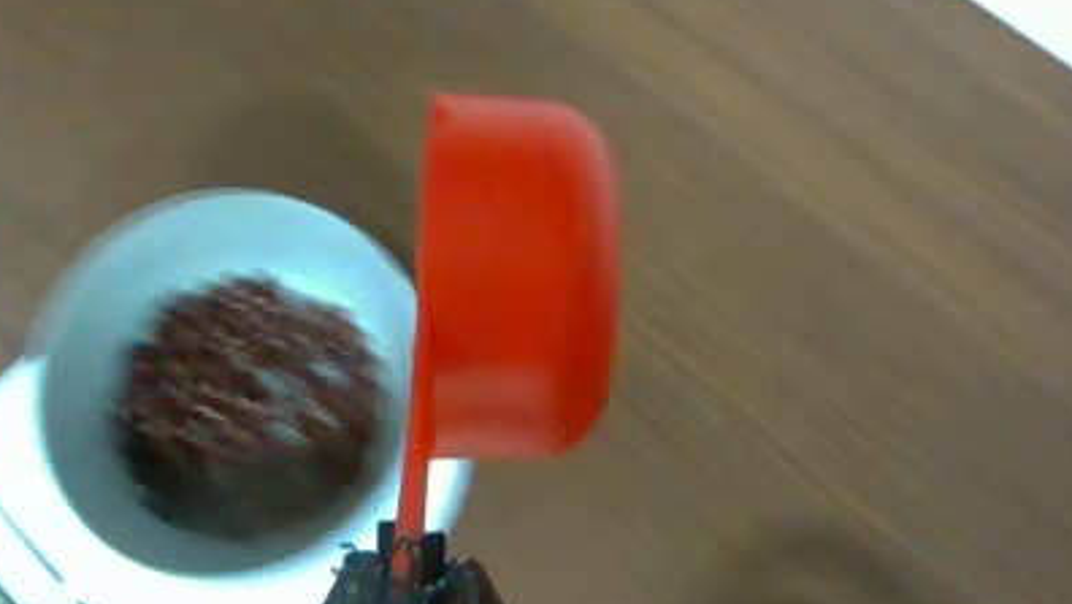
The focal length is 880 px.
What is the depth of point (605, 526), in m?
0.340
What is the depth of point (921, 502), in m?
0.348
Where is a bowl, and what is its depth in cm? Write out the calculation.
Pixel: (204, 236)
Endpoints: (204, 576), (233, 190)
Size in pixels = sqrt((233 - 204)**2 + (576 - 190)**2) = 387 px
Physical size ~ 11.8 cm
Depth = focal length * physical size / size in pixels = 880 * 11.8 / 387 = 26.8 cm
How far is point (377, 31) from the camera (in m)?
0.407
